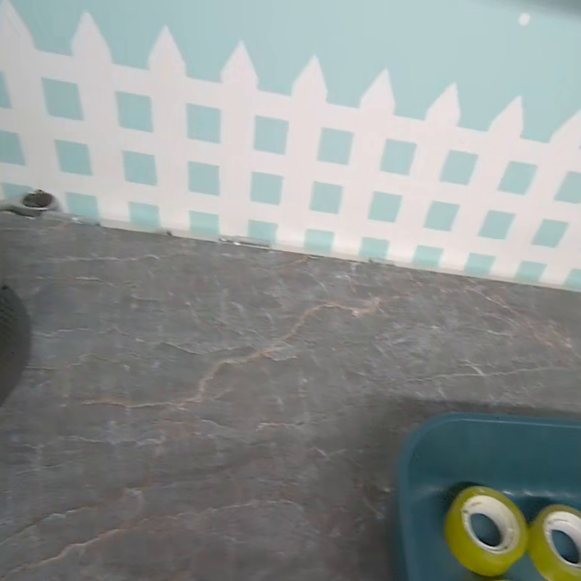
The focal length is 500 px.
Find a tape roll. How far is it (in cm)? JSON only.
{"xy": [486, 558], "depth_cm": 30.7}
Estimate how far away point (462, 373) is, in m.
0.429
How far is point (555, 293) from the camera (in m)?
0.526
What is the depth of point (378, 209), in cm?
50.9
